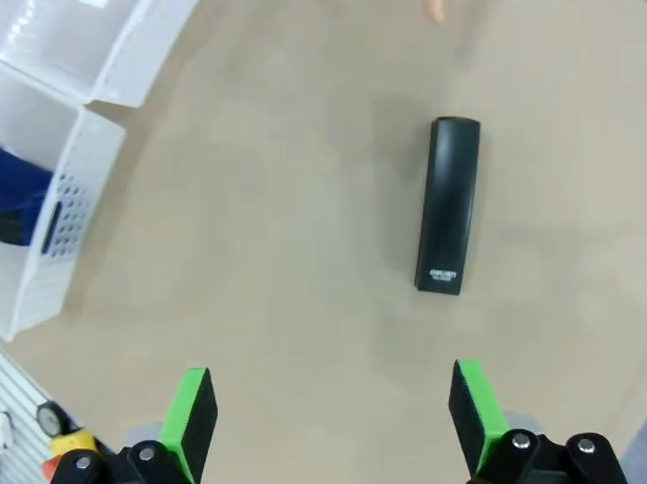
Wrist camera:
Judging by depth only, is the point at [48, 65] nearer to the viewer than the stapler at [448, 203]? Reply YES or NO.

NO

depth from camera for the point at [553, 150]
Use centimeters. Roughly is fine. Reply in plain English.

Relative to the camera, the point at [553, 150] sits at a depth of 29 cm.

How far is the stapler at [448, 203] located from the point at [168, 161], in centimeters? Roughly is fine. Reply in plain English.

The estimated distance from the point at [168, 161] to the stapler at [448, 203] is 23 cm.

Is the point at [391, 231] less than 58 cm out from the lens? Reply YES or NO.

YES

